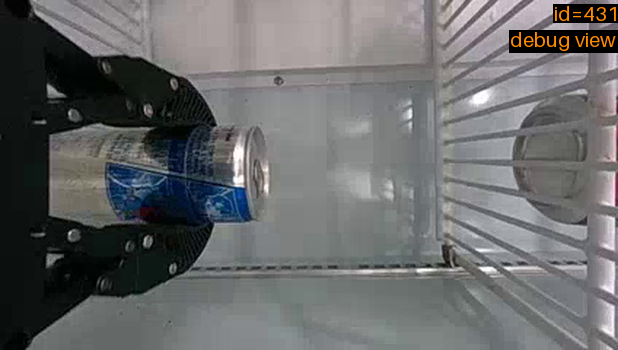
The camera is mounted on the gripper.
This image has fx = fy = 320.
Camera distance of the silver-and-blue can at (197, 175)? 0.144 metres
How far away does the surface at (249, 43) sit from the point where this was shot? 0.303 metres
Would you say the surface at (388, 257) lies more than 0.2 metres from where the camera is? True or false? true
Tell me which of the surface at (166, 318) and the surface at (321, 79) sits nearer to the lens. the surface at (166, 318)
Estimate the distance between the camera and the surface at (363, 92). 0.304 metres
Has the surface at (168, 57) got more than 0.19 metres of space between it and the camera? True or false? true
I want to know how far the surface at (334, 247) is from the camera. 0.313 metres
